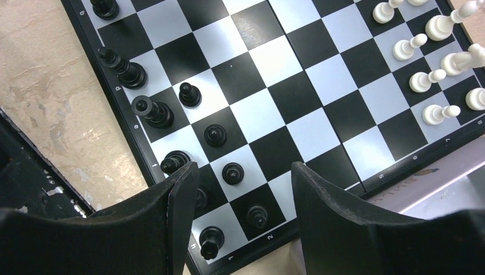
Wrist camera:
How much left-right adjustment before the fingers are lined up with the board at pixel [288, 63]? 0.033 m right.
How much left-right adjustment before the fingers are lined up with the pawn at pixel [435, 114]? 0.145 m right.
how far in front of the tool tip is the pawn at pixel [435, 114], along the approach 0.051 m.
